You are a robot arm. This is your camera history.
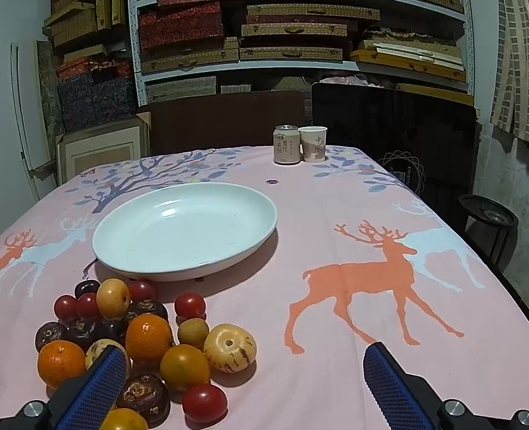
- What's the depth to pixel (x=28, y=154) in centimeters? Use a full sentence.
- Pixel (x=28, y=154) sits 130.4 cm from the camera.
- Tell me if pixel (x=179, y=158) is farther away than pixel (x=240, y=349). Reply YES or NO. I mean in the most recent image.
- YES
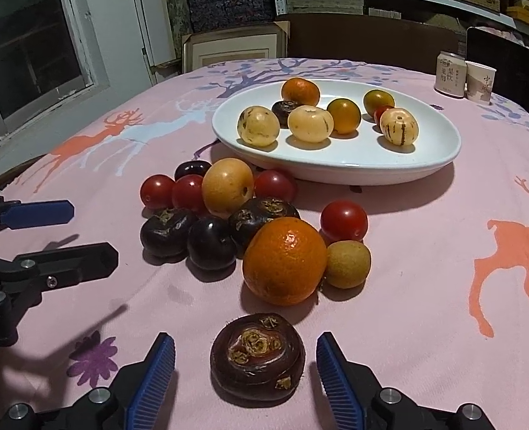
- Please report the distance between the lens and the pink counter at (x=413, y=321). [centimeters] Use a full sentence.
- The camera is separated from the pink counter at (x=413, y=321) by 13.6 cm.
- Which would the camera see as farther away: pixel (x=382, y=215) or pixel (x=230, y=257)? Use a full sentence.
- Of pixel (x=382, y=215) and pixel (x=230, y=257), the one with the larger depth is pixel (x=382, y=215).
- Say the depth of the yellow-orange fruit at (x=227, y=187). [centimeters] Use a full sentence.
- From where the picture was taken, the yellow-orange fruit at (x=227, y=187) is about 19.5 cm away.
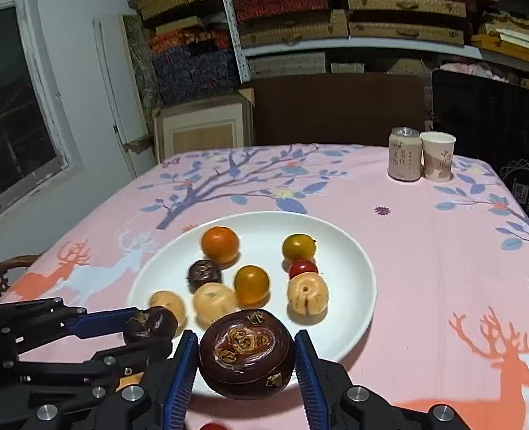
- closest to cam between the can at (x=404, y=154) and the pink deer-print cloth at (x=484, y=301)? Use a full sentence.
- Looking at the can at (x=404, y=154) and the pink deer-print cloth at (x=484, y=301), what sits nearer the lens is the pink deer-print cloth.
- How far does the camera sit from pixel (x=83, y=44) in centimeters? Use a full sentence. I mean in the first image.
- In camera coordinates, pixel (x=83, y=44) has a depth of 142.3 cm.
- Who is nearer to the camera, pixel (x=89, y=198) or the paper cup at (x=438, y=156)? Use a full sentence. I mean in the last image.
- Of the two, pixel (x=89, y=198) and the paper cup at (x=438, y=156), the one nearest the camera is the paper cup at (x=438, y=156).
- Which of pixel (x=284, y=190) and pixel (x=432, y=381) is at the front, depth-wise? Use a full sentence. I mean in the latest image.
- Of pixel (x=284, y=190) and pixel (x=432, y=381), nearest the camera position is pixel (x=432, y=381).
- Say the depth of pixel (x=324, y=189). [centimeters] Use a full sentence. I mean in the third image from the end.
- Relative to the camera, pixel (x=324, y=189) sits at a depth of 56.4 cm.
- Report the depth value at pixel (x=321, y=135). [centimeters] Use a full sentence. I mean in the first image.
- The range from the camera to pixel (x=321, y=135) is 70.1 cm.
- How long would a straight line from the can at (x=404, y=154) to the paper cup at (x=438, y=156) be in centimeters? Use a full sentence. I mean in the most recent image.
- The segment joining the can at (x=404, y=154) and the paper cup at (x=438, y=156) has a length of 6.8 cm.
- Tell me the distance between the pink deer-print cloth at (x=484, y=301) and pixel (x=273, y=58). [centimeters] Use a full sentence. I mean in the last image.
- Pixel (x=273, y=58) lies at a distance from the pink deer-print cloth at (x=484, y=301) of about 144.4 cm.
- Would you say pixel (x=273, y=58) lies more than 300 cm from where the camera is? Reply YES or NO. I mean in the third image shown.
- NO
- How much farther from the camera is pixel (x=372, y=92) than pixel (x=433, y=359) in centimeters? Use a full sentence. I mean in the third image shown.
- Along the depth axis, pixel (x=372, y=92) lies beyond pixel (x=433, y=359) by 101.8 cm.
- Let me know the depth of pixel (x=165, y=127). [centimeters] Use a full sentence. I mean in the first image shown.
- From the lens, pixel (x=165, y=127) is about 152.7 cm away.
